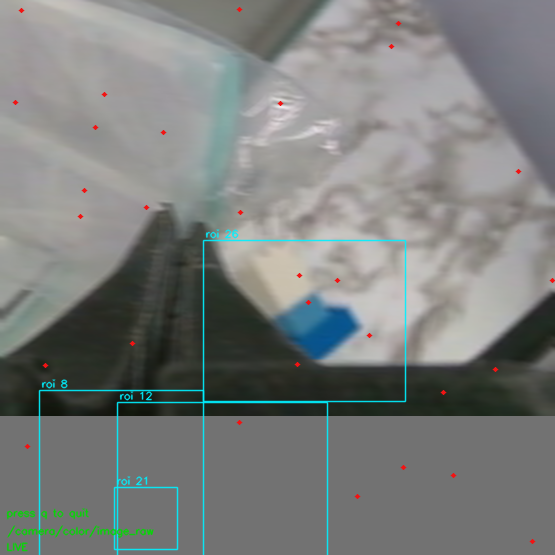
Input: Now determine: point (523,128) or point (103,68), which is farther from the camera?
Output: Point (523,128)
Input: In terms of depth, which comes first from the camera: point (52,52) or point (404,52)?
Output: Point (52,52)
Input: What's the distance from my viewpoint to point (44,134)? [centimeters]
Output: ~17 centimetres
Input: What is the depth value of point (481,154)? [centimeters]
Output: ~71 centimetres
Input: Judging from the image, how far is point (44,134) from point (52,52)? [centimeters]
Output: ~2 centimetres
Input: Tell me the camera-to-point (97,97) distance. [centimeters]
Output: ~16 centimetres
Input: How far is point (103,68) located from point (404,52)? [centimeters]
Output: ~59 centimetres
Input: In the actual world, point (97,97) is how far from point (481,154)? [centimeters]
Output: ~60 centimetres
